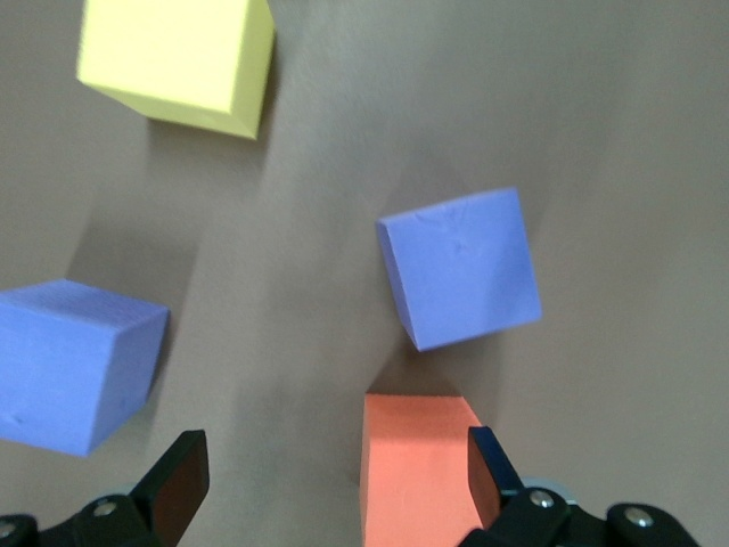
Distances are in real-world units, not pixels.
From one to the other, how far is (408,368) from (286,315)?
78 mm

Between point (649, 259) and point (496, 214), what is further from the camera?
point (649, 259)

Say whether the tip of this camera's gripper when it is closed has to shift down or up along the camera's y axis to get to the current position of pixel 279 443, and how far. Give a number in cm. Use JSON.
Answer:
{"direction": "down", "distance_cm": 4.1}

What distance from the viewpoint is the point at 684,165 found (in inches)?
10.04

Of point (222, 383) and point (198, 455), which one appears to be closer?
point (198, 455)

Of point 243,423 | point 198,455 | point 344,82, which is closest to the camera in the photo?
point 198,455

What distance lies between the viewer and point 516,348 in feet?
0.865

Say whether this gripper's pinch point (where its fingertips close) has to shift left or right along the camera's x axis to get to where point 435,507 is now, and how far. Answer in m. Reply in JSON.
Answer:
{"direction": "right", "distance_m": 0.044}

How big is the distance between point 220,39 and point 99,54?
0.048 meters

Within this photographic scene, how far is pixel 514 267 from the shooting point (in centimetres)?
19.8

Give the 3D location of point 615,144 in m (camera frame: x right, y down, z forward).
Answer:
(0.143, -0.075, 0.251)

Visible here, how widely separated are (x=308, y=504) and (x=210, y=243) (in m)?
0.168

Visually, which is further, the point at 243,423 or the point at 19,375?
the point at 243,423

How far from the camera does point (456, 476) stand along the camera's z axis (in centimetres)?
20.9

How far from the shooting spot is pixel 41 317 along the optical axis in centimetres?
19.1

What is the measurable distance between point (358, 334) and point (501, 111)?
15.0 centimetres

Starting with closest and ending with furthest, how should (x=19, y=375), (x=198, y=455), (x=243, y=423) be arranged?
(x=198, y=455)
(x=19, y=375)
(x=243, y=423)

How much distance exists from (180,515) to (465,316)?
133 mm

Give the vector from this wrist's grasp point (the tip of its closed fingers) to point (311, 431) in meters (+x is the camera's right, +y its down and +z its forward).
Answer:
(-0.022, 0.033, 0.099)

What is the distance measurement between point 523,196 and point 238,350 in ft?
0.612

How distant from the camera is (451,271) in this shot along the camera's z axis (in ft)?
0.646

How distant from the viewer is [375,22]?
236 millimetres

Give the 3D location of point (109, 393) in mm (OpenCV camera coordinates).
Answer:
(-120, 55, 204)

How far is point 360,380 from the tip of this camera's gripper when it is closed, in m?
0.098

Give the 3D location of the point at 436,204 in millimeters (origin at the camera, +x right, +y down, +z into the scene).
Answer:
(40, -40, 250)

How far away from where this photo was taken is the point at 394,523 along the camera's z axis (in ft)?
0.693

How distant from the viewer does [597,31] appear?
0.243 metres
